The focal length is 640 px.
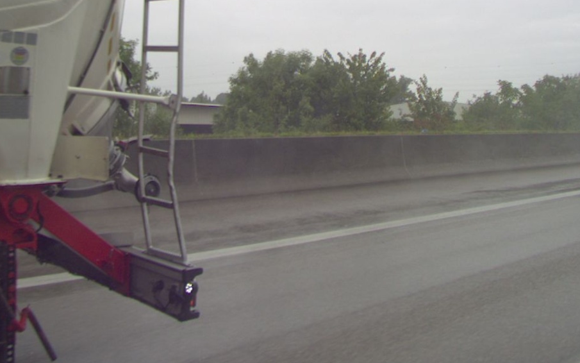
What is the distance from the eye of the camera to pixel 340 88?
2620cm

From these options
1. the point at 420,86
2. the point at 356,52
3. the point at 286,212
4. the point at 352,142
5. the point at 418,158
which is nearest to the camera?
the point at 286,212

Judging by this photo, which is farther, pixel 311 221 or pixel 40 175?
pixel 311 221

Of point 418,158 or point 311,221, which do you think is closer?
point 311,221

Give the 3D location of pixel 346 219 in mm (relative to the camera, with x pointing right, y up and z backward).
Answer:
(785, -508, -9443)

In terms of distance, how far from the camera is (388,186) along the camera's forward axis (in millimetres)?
14494

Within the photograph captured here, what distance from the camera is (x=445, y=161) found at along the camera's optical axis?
18161mm

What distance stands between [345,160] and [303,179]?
5.19 ft

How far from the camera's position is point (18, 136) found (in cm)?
277

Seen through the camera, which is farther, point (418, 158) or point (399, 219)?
point (418, 158)

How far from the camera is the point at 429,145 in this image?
58.0 feet

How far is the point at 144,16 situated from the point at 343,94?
79.9ft

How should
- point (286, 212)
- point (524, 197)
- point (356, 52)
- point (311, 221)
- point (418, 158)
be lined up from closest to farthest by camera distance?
1. point (311, 221)
2. point (286, 212)
3. point (524, 197)
4. point (418, 158)
5. point (356, 52)

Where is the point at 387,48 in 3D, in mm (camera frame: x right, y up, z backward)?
(4179, 5581, -28013)

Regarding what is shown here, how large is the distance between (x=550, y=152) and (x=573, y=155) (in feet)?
6.11

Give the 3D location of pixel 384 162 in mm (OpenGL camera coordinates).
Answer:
(2292, 481, -16140)

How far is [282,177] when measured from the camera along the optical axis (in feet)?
44.4

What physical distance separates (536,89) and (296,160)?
3785cm

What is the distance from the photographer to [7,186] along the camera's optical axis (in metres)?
2.85

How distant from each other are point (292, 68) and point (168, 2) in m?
25.1

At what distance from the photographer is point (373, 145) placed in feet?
52.3

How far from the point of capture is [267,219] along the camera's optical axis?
31.1 feet

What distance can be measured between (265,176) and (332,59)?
50.9ft
